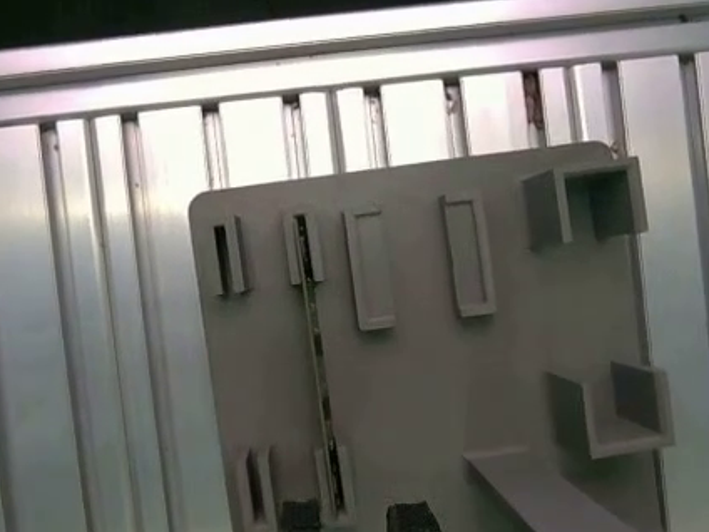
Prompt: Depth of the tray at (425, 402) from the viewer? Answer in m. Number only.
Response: 0.320

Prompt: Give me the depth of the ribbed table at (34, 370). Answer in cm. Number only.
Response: 31.3

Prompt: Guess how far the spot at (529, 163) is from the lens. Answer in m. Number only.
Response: 0.326

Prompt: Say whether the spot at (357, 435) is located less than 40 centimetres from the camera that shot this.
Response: Yep.

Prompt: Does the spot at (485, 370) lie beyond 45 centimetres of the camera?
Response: Nope.

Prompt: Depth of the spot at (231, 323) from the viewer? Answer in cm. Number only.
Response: 31.3

